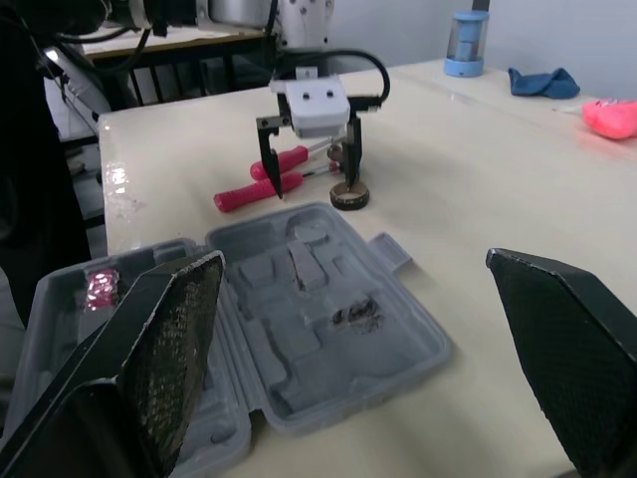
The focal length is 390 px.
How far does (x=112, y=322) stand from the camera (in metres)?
0.062

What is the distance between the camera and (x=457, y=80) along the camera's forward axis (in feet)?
2.646

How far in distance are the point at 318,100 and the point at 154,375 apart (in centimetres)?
28.4

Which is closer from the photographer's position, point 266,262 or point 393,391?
point 393,391

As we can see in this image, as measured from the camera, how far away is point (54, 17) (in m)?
0.295

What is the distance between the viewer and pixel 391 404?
0.227 metres

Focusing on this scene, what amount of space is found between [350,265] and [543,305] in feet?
0.830

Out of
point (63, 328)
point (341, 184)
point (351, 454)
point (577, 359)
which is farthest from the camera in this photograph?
point (341, 184)

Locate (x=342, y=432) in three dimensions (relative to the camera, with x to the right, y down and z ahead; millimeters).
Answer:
(14, 106, 216)

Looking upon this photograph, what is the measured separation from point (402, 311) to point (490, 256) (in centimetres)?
18.4

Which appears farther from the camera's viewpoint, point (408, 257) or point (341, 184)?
point (341, 184)

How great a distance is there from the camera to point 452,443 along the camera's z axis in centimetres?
21.5

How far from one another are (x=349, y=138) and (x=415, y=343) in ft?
0.717

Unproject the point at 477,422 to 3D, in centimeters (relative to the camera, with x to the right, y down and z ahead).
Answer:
(9.2, 10.4, 22.3)

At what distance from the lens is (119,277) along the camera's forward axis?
31.6 centimetres

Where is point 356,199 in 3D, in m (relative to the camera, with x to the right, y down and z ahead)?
(0.040, -0.042, 0.398)

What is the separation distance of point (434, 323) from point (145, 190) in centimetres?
36.9

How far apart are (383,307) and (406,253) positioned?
0.193ft

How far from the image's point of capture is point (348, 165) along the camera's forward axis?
1.328 feet

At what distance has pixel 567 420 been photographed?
7.0cm

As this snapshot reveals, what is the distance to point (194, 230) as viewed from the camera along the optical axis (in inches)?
15.53

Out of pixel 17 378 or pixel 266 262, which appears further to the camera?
pixel 266 262

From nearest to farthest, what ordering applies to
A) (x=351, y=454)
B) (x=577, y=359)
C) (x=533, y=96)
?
(x=577, y=359), (x=351, y=454), (x=533, y=96)
